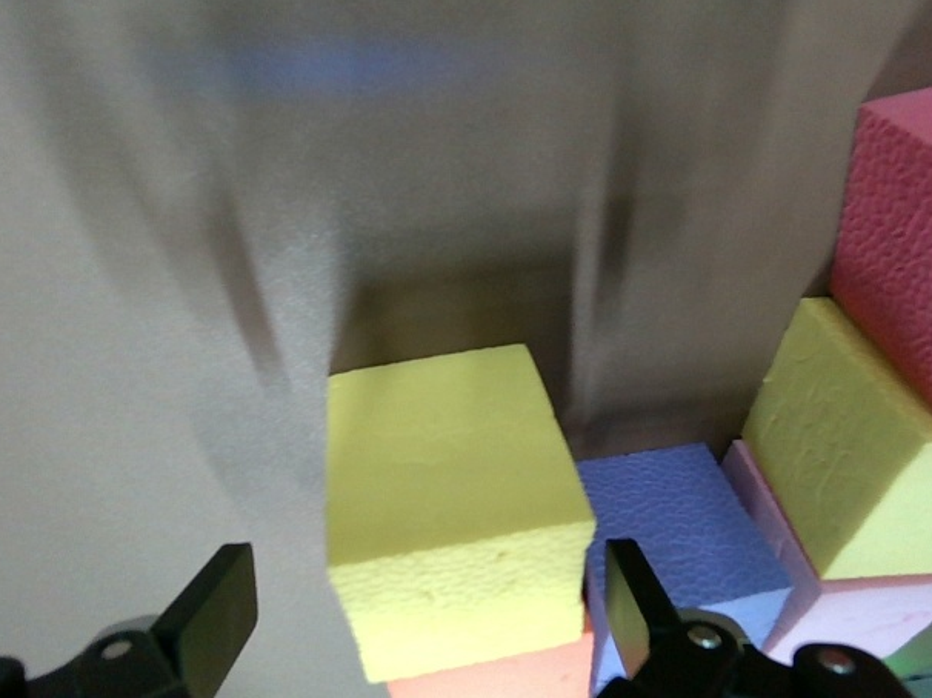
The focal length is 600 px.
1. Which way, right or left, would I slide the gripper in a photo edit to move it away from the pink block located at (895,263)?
Left
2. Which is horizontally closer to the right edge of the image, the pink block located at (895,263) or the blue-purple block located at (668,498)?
The pink block
